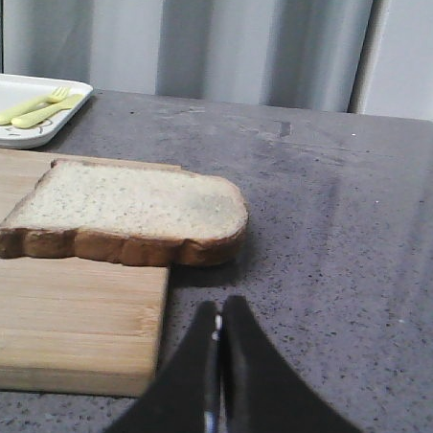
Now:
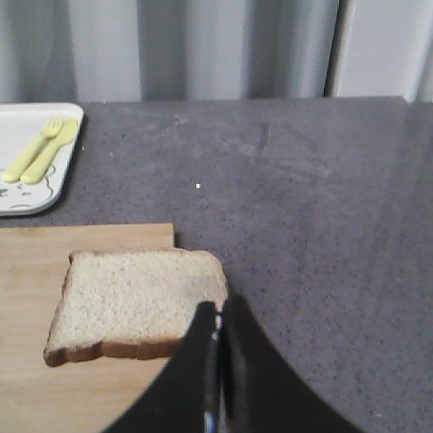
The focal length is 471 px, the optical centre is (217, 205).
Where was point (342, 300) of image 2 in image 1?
[387, 255]
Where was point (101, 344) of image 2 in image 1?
[75, 232]
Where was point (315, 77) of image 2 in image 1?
[340, 92]
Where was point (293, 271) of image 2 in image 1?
[324, 225]
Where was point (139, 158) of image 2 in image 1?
[147, 127]
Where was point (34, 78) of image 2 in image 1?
[46, 60]
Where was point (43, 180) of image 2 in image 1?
[36, 128]
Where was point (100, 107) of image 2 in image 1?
[110, 93]
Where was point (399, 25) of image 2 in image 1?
[431, 43]
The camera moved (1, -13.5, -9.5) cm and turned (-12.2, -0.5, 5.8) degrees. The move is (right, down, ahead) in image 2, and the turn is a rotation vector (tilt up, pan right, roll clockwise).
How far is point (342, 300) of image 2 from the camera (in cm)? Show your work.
Same point in image 1: (387, 255)
Lens distortion: small
Corrected for the turn = (387, 255) rotated by (12.2, 0.5, -5.8) degrees = (391, 137)
Shift in y = 137 - 300 = -163 px
Pixels from centre = 137 - 205 = -68 px
Depth = (focal length * move down - pixels from centre * move ahead) / shift = (471 * (-13.5) - (-68) * (-9.5)) / (-163) = (-6358.5 - 646) / (-163) = -7004.5 / (-163) = 43.0 cm
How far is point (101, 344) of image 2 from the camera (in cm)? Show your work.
Same point in image 1: (75, 232)
Lens distortion: small
Corrected for the turn = (75, 232) rotated by (12.2, 0.5, -5.8) degrees = (77, 146)
Shift in y = 146 - 344 = -198 px
Pixels from centre = 146 - 205 = -59 px
Depth = (focal length * move down - pixels from centre * move ahead) / shift = (471 * (-13.5) - (-59) * (-9.5)) / (-198) = (-6358.5 - 560.5) / (-198) = -6919 / (-198) = 34.9 cm
